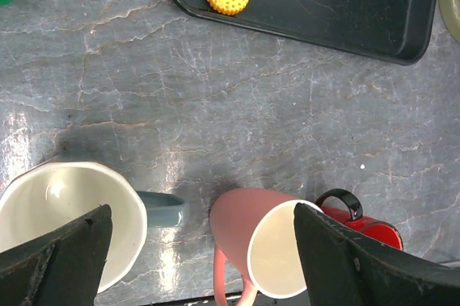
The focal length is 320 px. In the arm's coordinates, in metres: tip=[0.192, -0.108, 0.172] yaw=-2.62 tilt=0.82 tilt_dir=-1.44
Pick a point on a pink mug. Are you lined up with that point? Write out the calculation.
Pink mug: pixel (252, 227)
Spot straight below the gripper: (137, 173)
Offset right in the image ≈ 0.068 m
Offset up in the image ≈ -0.034 m
Image right, in the arm's axes = (cos(yaw), sin(yaw)) = (cos(-2.62), sin(-2.62)) = (-0.867, -0.498)
Image up, in the arm's axes = (-sin(yaw), cos(yaw)) = (0.498, -0.867)
Move = offset right * image right + offset up * image up = 0.068 * (-0.867, -0.498) + (-0.034) * (0.498, -0.867) = (-0.076, -0.004) m
Target = tip + move = (0.192, -0.108) + (-0.076, -0.004) = (0.116, -0.112) m
Length of the move = sqrt((-0.076)^2 + (-0.004)^2) = 0.076 m
Lined up (within 0.02 m)? 0.076 >= 0.02, so no
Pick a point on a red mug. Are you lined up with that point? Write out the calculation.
Red mug: pixel (380, 231)
Spot straight below the gripper: (137, 173)
Offset right in the image ≈ 0.228 m
Offset up in the image ≈ -0.061 m
Image right, in the arm's axes = (cos(yaw), sin(yaw)) = (cos(-2.62), sin(-2.62)) = (-0.867, -0.498)
Image up, in the arm's axes = (-sin(yaw), cos(yaw)) = (0.498, -0.867)
Move = offset right * image right + offset up * image up = 0.228 * (-0.867, -0.498) + (-0.061) * (0.498, -0.867) = (-0.228, -0.061) m
Target = tip + move = (0.192, -0.108) + (-0.228, -0.061) = (-0.036, -0.169) m
Length of the move = sqrt((-0.228)^2 + (-0.061)^2) = 0.236 m
Lined up (within 0.02 m)? 0.236 >= 0.02, so no
